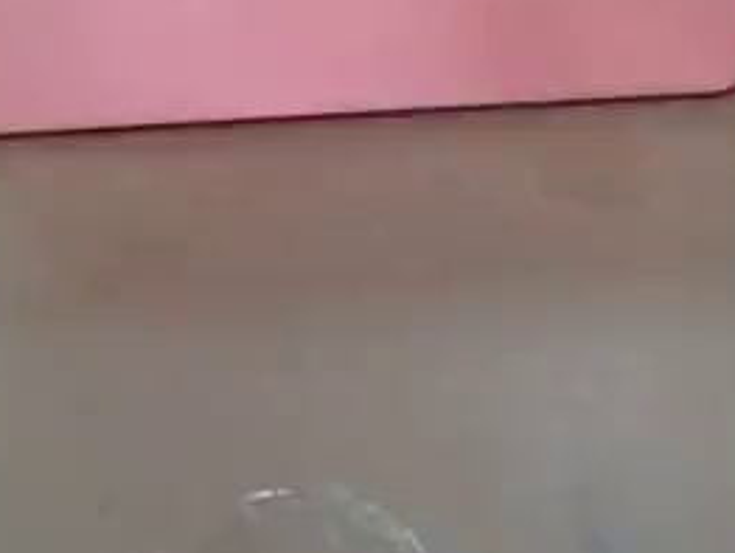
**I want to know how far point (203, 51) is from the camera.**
36.7 cm.

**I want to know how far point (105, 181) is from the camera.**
36.3 cm.

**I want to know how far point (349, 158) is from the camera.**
36.1 cm.

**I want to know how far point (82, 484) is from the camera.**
24.6 cm.

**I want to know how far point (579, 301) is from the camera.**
28.6 cm.

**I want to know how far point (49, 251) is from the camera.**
33.0 cm.

